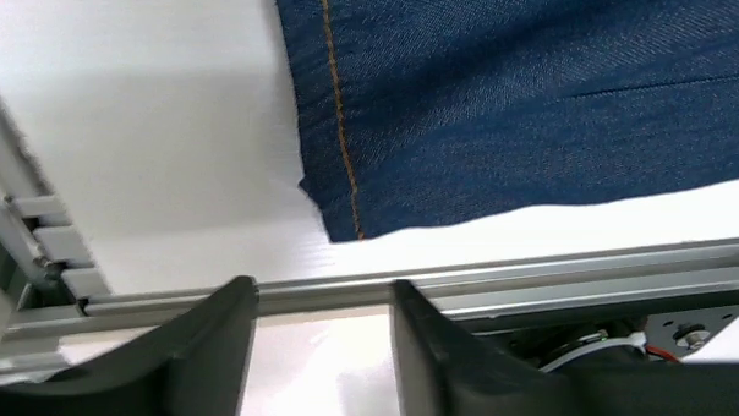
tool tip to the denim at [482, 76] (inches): 3.2
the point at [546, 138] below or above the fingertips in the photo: above
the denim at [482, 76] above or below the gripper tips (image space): above
